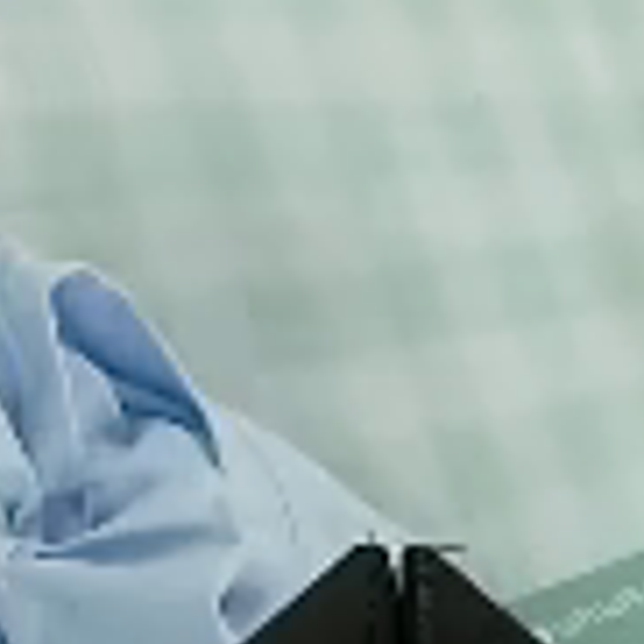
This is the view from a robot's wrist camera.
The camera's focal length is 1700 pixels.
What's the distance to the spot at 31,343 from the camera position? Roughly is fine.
Around 0.61 m.

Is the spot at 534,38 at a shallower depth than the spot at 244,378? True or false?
False

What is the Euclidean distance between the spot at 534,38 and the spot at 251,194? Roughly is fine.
Roughly 0.24 m in a straight line.

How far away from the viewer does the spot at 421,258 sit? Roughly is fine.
0.76 m or so.

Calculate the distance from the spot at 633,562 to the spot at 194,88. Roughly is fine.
Best guess: 0.29 m.

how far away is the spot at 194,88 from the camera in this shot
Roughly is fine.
Approximately 0.71 m.

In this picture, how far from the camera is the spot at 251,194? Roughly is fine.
The depth is 0.71 m.

